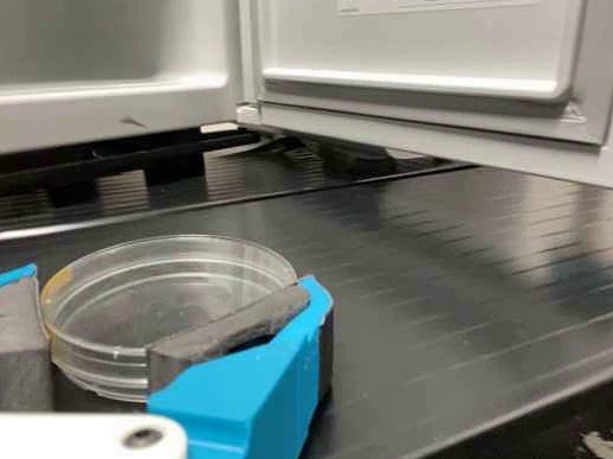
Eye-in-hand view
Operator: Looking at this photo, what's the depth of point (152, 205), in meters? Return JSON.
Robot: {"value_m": 0.380}
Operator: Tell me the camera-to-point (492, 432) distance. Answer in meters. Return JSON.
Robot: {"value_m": 0.156}
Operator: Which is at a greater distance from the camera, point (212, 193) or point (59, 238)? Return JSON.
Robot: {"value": "point (212, 193)"}
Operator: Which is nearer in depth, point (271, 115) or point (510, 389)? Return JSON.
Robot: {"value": "point (510, 389)"}
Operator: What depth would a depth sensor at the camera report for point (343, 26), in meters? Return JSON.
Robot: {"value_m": 0.377}
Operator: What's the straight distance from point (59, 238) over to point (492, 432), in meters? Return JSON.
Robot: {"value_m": 0.263}
